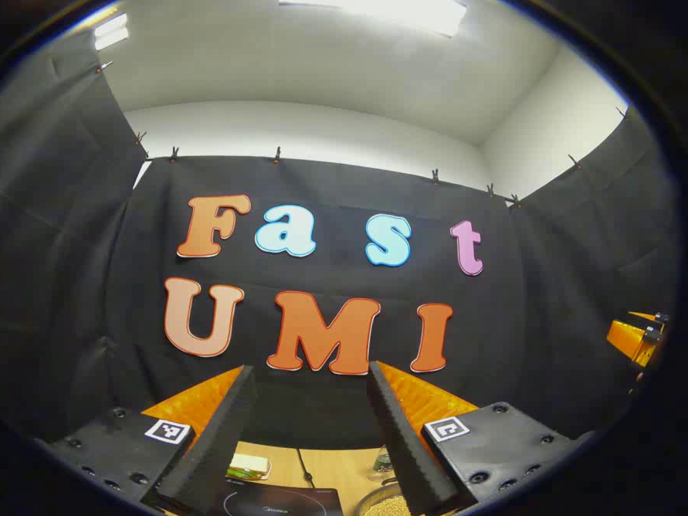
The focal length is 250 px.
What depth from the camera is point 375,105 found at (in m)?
2.099

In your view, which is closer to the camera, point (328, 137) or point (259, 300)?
point (259, 300)

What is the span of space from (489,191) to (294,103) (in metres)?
2.195

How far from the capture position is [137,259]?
0.681m

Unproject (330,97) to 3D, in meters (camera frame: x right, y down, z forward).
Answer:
(-0.056, -1.905, 2.048)

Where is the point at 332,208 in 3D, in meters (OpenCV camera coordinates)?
(-0.043, -0.225, 0.955)

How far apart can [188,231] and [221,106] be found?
7.233 feet

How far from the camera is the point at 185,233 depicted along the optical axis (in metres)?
0.797

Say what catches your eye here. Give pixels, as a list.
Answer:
- cooktop (275, 507)
- wooden table (336, 465)
- pot (386, 511)

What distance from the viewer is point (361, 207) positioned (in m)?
0.975

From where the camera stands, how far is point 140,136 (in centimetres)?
82.5

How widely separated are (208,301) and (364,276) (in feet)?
1.771

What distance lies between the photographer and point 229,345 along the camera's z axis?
0.666 meters

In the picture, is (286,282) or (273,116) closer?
(286,282)

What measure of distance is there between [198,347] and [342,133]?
2.248 metres

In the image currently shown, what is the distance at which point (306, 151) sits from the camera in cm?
191.2

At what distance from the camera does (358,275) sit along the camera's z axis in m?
0.831

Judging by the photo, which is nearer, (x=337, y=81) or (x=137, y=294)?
(x=137, y=294)
